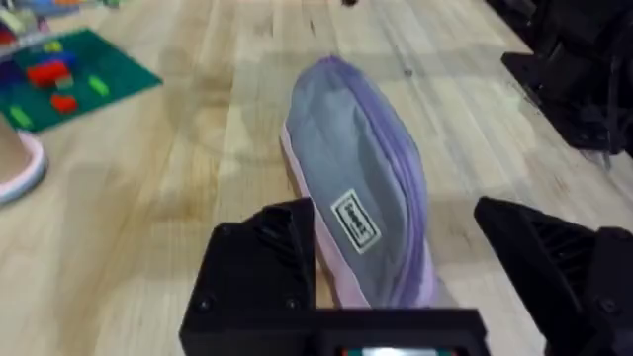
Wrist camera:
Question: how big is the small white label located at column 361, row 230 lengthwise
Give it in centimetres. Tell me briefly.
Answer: Maybe 3.9 cm.

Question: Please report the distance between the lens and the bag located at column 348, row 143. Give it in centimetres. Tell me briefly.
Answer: 25.0 cm or so.

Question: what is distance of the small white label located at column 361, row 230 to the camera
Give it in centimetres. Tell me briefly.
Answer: Close to 22.5 cm.

